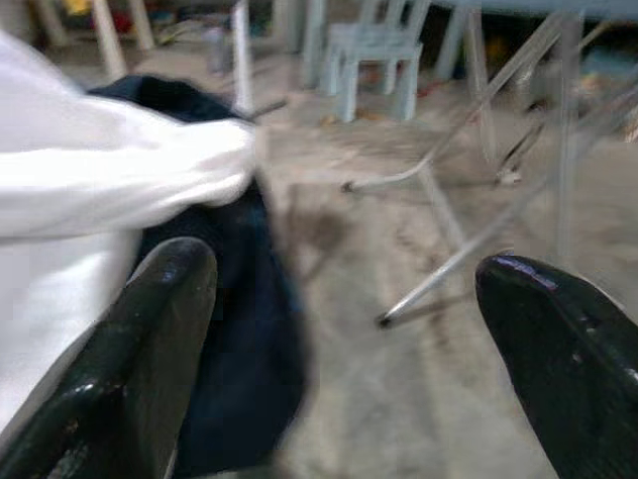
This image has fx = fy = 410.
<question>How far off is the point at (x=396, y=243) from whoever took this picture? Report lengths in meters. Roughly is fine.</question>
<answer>1.11 m</answer>
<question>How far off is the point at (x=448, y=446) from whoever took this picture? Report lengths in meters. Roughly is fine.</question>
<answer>0.76 m</answer>
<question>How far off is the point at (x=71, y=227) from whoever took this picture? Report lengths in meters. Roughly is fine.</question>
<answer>0.16 m</answer>
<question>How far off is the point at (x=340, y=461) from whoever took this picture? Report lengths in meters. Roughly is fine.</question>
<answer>0.72 m</answer>
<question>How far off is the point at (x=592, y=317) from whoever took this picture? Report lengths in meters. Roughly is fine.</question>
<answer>0.07 m</answer>
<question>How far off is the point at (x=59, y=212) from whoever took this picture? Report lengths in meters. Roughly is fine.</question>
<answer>0.16 m</answer>
